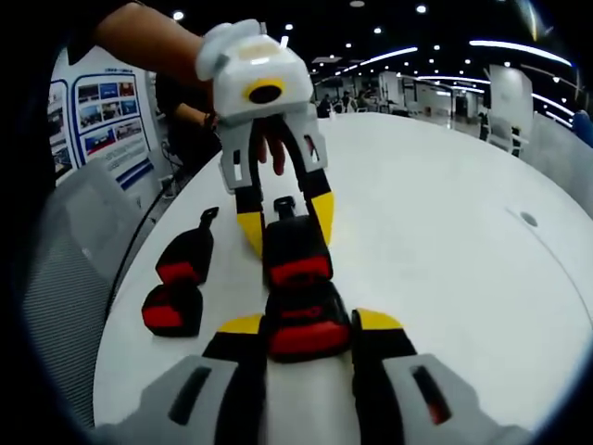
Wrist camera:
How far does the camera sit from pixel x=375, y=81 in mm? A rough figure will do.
Approximately 4305 mm.
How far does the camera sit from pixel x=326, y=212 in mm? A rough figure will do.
Approximately 173 mm.
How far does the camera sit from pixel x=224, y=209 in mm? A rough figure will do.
Approximately 287 mm.
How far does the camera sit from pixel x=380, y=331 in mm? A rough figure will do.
Approximately 78 mm.
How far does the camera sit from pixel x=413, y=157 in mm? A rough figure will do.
Approximately 377 mm.
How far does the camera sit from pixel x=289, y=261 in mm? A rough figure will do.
Approximately 131 mm.
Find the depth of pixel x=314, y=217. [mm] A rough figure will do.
Approximately 173 mm.
